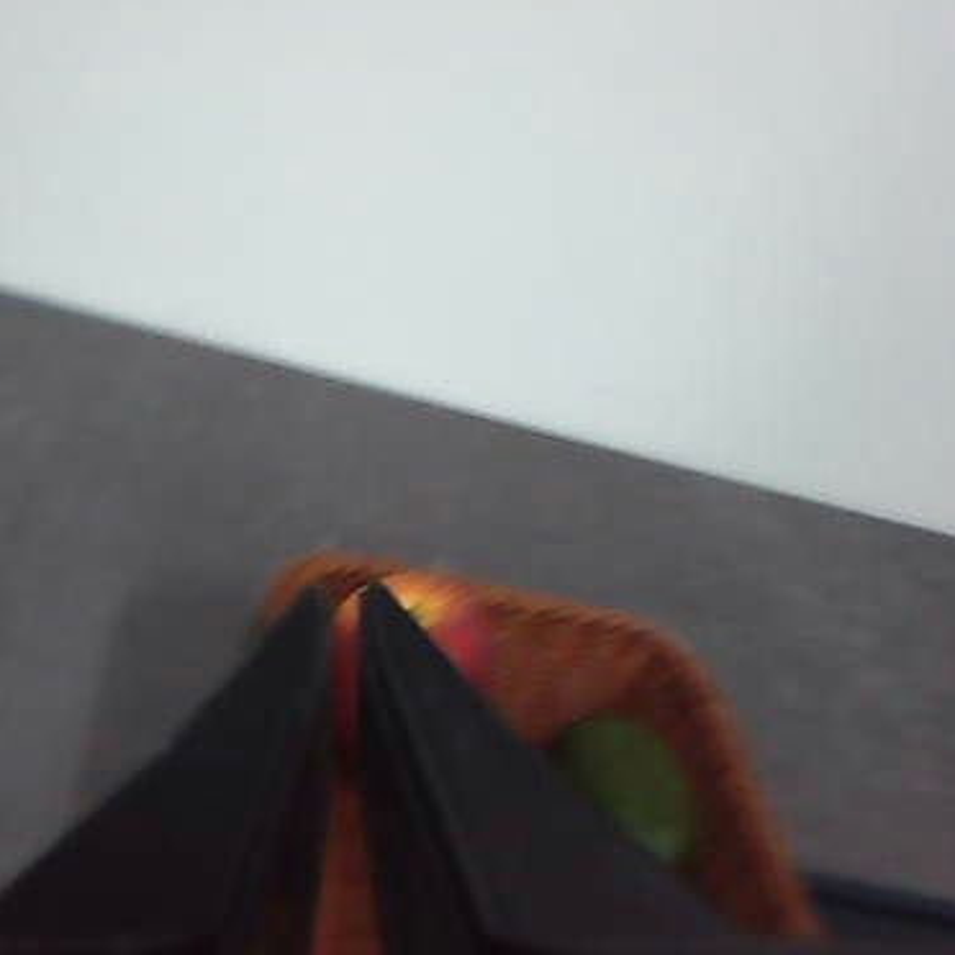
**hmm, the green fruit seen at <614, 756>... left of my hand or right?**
right

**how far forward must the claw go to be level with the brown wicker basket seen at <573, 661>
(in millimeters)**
approx. 333 mm

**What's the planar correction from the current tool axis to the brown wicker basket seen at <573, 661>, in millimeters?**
101 mm to the right; 246 mm down

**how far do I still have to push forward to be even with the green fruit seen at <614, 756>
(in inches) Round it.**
approx. 10 in

